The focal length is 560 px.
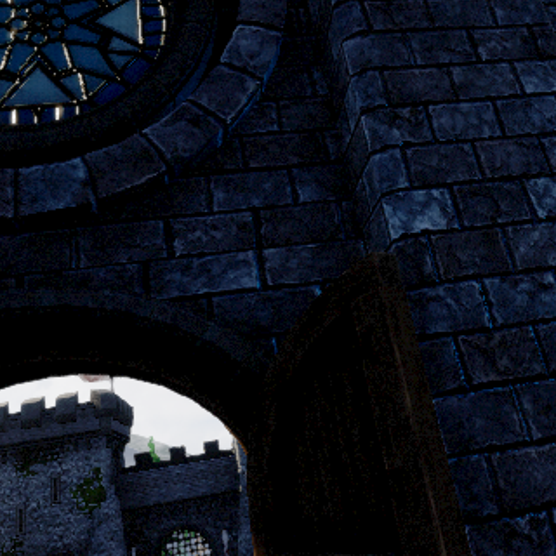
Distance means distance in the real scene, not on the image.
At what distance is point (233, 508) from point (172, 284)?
47.4 m

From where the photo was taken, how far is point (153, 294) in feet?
7.33

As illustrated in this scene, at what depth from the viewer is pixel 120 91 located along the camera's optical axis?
9.14 feet

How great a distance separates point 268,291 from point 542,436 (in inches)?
43.6

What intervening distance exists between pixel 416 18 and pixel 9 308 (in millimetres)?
2018

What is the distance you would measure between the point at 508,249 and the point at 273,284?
912mm

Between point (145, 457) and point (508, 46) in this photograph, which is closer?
point (508, 46)

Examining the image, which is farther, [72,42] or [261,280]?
[72,42]

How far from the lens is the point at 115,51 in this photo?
2862 millimetres

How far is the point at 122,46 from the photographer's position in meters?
2.88

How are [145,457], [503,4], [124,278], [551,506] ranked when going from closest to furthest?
[551,506], [124,278], [503,4], [145,457]

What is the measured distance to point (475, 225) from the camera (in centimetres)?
203

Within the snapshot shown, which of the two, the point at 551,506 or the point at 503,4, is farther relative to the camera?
the point at 503,4

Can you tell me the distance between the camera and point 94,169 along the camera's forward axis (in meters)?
2.25

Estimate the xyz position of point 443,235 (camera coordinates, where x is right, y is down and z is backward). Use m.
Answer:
(0.61, -0.16, -2.00)

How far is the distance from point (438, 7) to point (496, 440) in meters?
1.80

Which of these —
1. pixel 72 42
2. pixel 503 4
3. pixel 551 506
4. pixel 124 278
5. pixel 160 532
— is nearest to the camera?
pixel 551 506

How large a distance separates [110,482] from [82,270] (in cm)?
4678

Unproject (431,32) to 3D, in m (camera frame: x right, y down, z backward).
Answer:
(0.67, -1.06, -2.32)

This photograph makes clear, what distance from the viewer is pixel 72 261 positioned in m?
2.25

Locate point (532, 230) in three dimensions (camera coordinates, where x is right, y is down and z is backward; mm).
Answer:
(951, -183, -2044)

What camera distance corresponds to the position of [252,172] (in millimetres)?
2453

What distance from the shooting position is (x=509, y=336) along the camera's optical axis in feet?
6.23
